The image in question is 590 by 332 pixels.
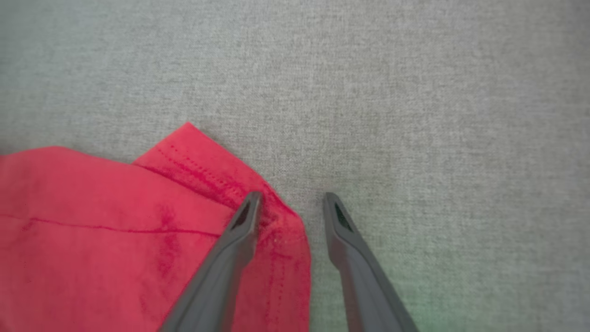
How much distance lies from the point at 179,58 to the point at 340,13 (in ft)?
0.293

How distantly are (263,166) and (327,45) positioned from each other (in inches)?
2.65

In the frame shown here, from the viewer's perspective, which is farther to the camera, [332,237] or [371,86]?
[371,86]

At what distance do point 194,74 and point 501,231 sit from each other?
0.154 m

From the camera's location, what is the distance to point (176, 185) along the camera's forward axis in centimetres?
10.2

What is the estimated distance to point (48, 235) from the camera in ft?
0.340

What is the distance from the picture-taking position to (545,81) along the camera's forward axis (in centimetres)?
9.3

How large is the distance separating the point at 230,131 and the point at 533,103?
133 mm

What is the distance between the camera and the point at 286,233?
95mm

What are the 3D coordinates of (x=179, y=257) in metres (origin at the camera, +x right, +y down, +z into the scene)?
(-0.048, 0.038, 0.095)

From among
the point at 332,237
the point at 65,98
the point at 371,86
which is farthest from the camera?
the point at 65,98

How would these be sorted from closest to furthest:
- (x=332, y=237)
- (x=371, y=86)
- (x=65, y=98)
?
1. (x=332, y=237)
2. (x=371, y=86)
3. (x=65, y=98)

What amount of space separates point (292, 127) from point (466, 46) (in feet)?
0.292

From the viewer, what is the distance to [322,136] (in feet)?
0.329

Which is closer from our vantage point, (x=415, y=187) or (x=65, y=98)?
(x=415, y=187)

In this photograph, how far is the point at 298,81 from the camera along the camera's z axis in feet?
0.355

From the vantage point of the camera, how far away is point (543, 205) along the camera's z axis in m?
0.083

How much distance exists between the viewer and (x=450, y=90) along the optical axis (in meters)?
0.097

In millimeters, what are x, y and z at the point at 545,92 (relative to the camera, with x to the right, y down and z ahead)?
(109, -32, 92)

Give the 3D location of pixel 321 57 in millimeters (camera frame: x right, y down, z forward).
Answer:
(13, -52, 110)

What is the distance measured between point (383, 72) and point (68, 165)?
0.519 ft

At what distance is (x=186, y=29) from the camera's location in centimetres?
12.7
